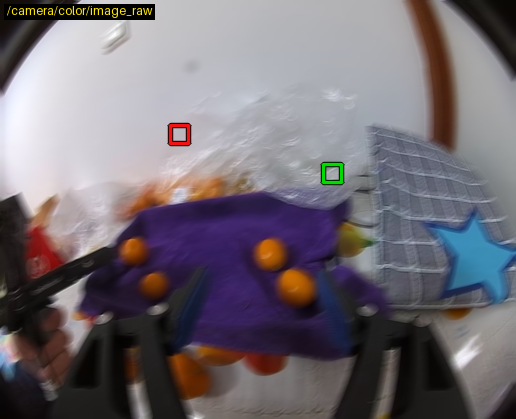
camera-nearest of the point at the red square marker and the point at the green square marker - The point at the green square marker.
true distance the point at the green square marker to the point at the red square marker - 32.1 centimeters.
